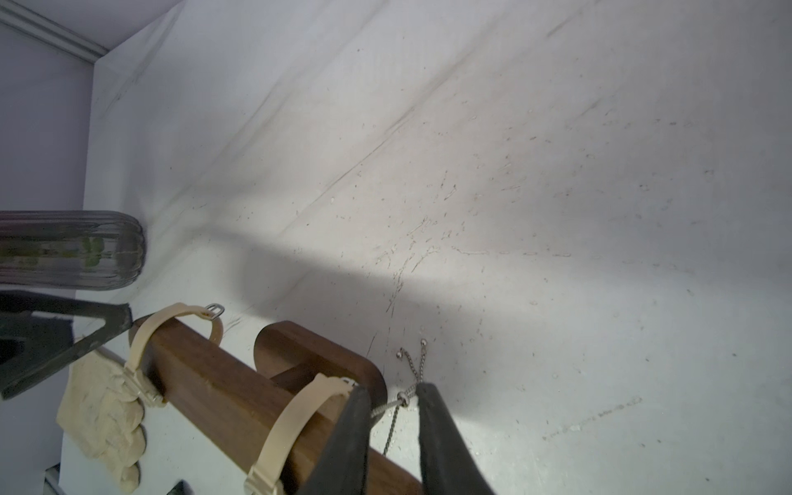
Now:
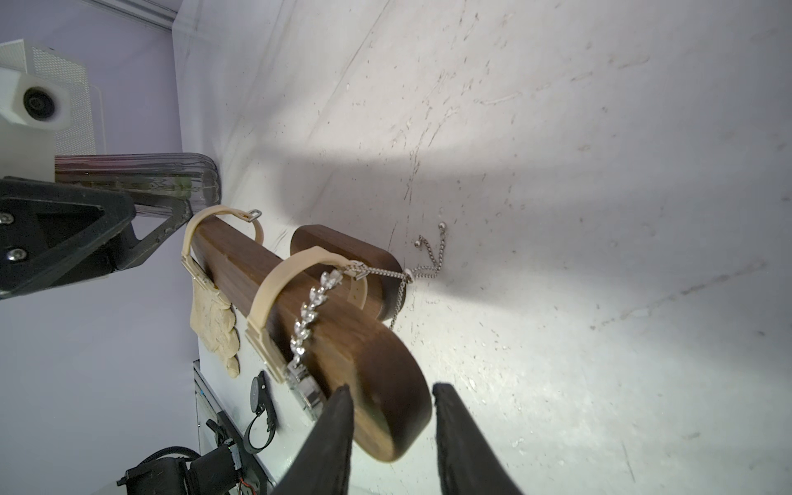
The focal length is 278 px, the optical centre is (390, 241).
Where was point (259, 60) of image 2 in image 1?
[225, 141]
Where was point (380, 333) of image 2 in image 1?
[410, 485]
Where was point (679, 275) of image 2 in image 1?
[597, 402]
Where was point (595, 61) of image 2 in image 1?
[538, 246]
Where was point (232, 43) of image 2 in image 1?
[189, 112]
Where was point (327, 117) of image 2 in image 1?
[307, 220]
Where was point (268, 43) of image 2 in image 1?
[240, 130]
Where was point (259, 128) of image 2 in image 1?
[216, 205]
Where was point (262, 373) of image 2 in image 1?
[181, 484]
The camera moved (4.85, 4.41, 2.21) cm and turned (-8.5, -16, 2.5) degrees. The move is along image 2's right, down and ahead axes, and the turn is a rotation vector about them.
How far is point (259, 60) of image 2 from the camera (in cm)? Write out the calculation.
In image 1: (225, 141)
Lens distortion: small, but non-square pixels can throw off triangulation
Depth by eye ≈ 31.7 cm
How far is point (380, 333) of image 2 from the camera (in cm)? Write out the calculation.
In image 1: (410, 485)
Lens distortion: small, but non-square pixels can throw off triangulation
Depth by eye ≈ 9.7 cm
